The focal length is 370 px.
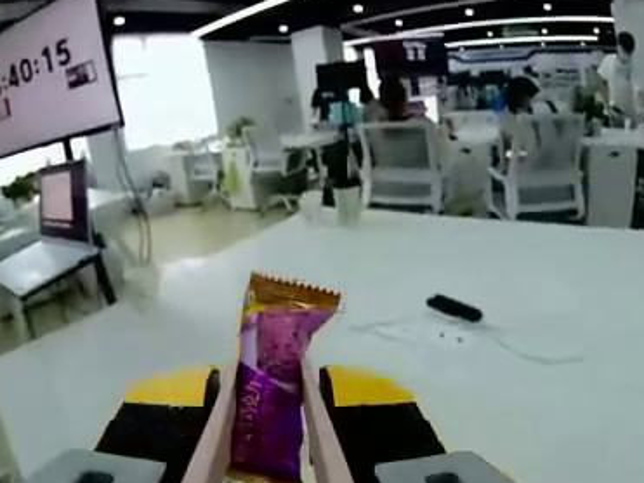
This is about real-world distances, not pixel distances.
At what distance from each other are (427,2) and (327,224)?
515.3 centimetres

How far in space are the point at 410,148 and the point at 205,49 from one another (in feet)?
14.937

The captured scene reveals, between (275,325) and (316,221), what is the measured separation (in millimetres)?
1088

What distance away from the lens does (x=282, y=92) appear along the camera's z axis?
20.666ft

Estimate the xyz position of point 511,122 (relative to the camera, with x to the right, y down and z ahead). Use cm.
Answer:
(99.3, -57.0, 164.2)

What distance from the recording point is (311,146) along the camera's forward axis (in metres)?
3.789

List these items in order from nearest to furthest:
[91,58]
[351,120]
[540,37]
[91,58] → [351,120] → [540,37]

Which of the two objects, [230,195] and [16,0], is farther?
[230,195]

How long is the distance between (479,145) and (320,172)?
7.164ft

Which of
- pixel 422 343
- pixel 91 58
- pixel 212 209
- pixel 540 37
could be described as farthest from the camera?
pixel 540 37

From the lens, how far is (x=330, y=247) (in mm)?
1007

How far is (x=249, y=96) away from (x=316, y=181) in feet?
8.168

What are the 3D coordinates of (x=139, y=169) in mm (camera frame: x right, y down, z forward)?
(-2492, -959, 4535)

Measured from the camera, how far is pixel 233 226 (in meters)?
3.739

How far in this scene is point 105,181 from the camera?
408.6 centimetres

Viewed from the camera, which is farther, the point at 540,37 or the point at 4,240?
the point at 540,37

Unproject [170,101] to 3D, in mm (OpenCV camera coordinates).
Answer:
(-2200, -2043, 4796)

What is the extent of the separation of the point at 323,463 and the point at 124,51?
217.68 inches

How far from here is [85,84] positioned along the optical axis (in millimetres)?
647

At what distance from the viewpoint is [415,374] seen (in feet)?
1.673

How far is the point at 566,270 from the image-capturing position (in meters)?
0.690

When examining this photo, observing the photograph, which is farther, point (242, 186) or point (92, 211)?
point (242, 186)

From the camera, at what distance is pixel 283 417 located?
11.6 centimetres
